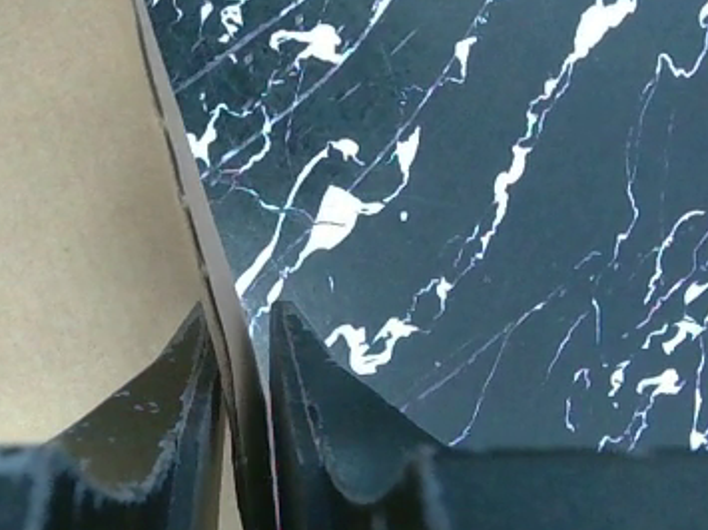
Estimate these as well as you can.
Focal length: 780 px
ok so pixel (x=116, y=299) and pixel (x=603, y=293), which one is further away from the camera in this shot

Probably pixel (x=603, y=293).

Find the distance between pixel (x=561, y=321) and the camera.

Around 27.4 centimetres.

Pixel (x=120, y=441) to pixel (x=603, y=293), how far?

Straight line: 22.9 centimetres.

